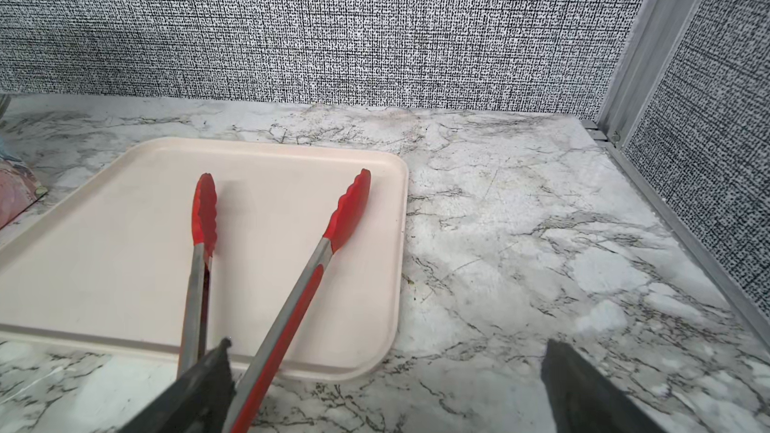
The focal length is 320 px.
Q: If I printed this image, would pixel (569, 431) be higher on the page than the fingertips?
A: no
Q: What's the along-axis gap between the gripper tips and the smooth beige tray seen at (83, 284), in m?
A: ~0.116 metres
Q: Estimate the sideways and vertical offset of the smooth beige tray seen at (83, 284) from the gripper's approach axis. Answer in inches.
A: 8.9 inches to the left, then 3.1 inches down
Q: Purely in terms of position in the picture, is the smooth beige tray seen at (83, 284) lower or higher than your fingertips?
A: higher
